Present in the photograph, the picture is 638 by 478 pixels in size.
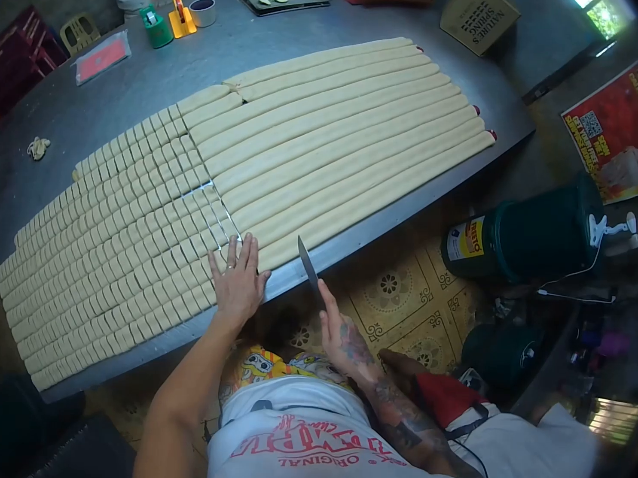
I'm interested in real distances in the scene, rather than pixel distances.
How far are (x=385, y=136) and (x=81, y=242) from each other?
85.4 cm

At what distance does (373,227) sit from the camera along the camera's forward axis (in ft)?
2.149

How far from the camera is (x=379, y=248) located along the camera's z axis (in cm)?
147.8

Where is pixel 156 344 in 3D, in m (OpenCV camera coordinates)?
(-0.375, 0.250, 0.496)

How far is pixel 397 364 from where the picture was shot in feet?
3.737

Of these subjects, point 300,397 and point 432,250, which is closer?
point 300,397

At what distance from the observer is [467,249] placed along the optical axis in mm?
1271

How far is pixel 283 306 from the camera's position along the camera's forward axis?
4.191ft

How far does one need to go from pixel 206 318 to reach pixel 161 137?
0.460 metres

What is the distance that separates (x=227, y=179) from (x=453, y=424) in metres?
0.907

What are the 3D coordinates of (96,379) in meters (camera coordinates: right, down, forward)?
(-0.570, 0.377, 0.431)

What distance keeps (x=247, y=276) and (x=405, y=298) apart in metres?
1.181

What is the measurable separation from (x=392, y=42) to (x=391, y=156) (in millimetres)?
523

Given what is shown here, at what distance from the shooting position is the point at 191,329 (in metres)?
0.523

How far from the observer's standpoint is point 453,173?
2.358ft

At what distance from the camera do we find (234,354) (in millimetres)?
621

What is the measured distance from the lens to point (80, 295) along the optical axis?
44.0 cm

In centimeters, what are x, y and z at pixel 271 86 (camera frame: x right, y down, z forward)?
(-12.3, -41.8, 62.9)

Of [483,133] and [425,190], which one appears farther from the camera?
[483,133]

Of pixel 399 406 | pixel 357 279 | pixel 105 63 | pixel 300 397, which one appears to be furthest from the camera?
pixel 357 279

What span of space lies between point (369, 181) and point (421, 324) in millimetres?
1154

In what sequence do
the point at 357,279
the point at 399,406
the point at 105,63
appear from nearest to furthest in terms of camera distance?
the point at 399,406 < the point at 105,63 < the point at 357,279

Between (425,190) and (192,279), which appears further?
(425,190)
